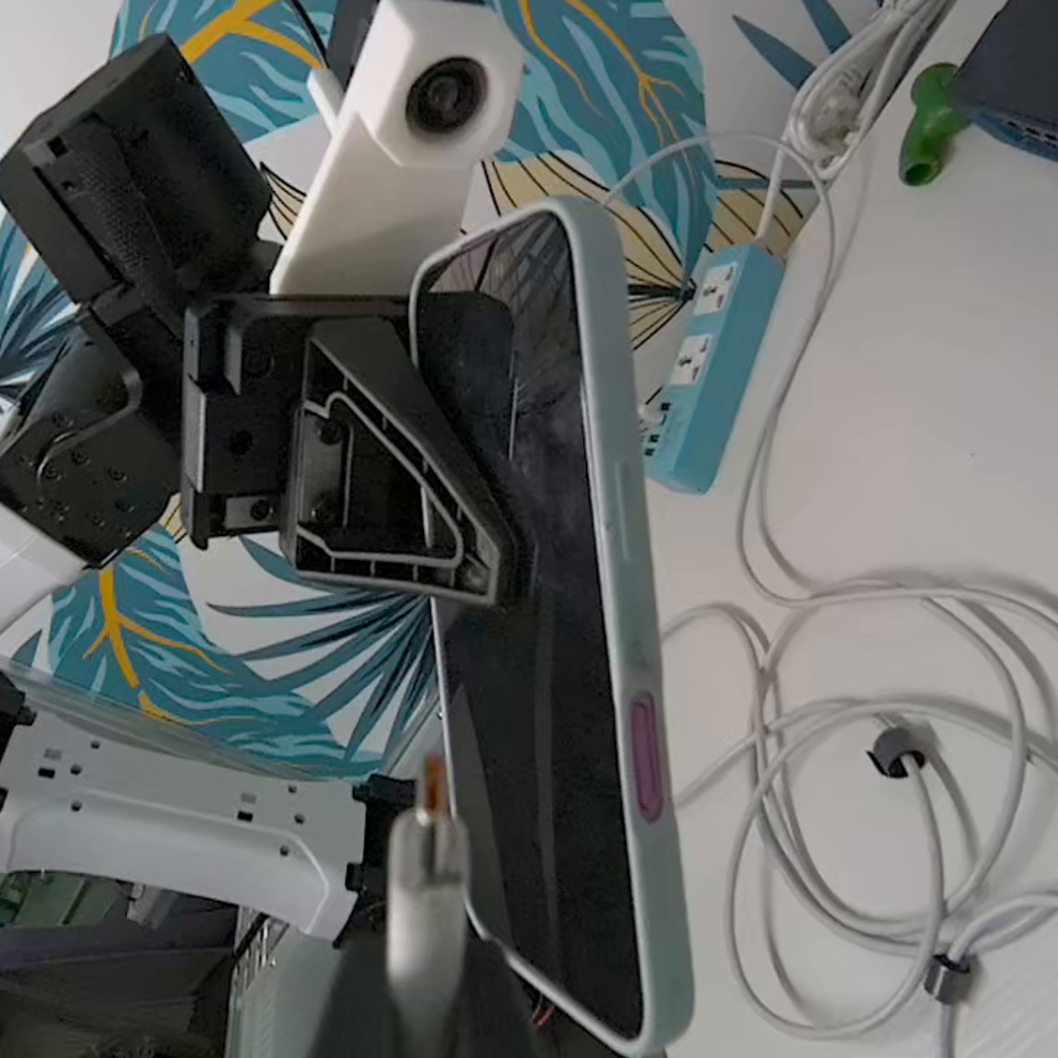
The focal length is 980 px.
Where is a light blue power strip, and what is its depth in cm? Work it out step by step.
Pixel: (697, 408)
Opposite edges: (666, 485), (752, 245)
Span in pixels = √((752 - 666)² + (485 - 245)²) = 255 px
True span ≈ 16.1 cm
Depth = focal length · true span / span in pixels = 980 · 16.1 / 255 = 61.9 cm
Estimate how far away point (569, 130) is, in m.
0.698
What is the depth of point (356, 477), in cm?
26.5
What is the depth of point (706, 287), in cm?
68.1
